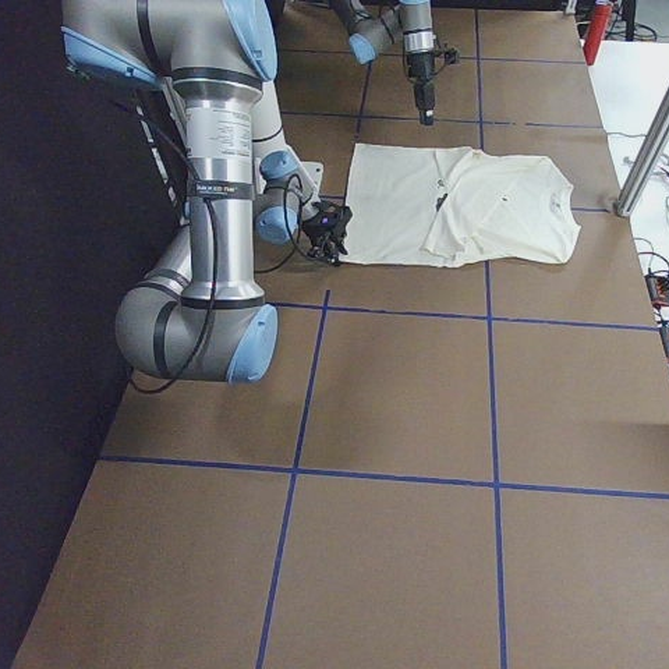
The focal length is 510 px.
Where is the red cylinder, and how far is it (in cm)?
(601, 21), 196.3 cm
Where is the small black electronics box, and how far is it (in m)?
(658, 286), 1.378 m
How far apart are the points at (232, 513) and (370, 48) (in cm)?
119.5
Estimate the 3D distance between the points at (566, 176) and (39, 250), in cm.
133.6
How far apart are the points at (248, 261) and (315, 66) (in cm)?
144.9
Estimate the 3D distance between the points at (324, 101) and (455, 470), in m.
1.34
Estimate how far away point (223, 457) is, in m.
1.03
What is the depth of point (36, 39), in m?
0.83
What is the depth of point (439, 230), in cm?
139.5
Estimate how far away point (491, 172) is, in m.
1.54
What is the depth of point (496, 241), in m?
1.36
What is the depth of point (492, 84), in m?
1.84
